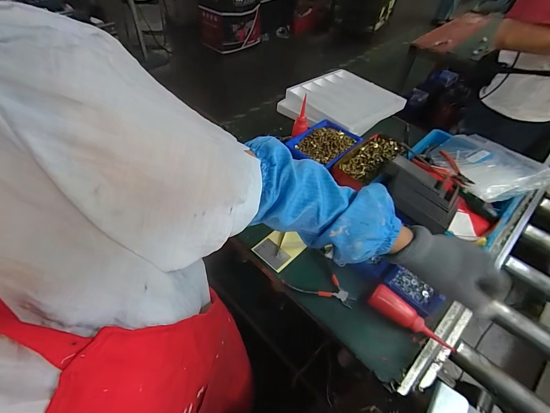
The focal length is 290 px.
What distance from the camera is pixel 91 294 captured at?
0.461 feet

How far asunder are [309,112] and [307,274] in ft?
2.029

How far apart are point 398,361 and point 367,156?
563mm

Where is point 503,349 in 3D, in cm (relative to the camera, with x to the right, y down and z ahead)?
(78.2, 49.3, 101.4)

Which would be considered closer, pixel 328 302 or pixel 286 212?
pixel 286 212

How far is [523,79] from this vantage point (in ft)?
3.188

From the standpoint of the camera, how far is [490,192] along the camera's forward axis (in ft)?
2.448

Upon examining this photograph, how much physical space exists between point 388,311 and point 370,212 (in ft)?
1.138

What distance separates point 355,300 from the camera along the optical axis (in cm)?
61.0

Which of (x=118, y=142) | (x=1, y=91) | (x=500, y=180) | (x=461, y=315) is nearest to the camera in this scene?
(x=1, y=91)

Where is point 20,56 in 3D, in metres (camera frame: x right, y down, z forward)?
(-0.103, -0.061, 0.113)

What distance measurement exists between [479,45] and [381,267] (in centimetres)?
175.0

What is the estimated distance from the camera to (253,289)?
1.090 meters

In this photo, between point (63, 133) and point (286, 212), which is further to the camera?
point (286, 212)

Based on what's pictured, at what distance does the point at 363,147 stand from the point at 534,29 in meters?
0.498

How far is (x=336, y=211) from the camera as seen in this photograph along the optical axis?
33.4 cm

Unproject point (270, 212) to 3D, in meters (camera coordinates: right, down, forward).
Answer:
(-0.006, 0.008, 0.334)

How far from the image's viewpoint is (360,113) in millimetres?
1002

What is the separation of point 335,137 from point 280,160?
619 mm

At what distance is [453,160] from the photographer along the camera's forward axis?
2.748ft

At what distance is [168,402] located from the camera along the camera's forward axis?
211 millimetres

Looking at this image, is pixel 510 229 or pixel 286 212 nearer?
pixel 286 212

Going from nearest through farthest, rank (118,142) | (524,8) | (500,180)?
(118,142), (500,180), (524,8)
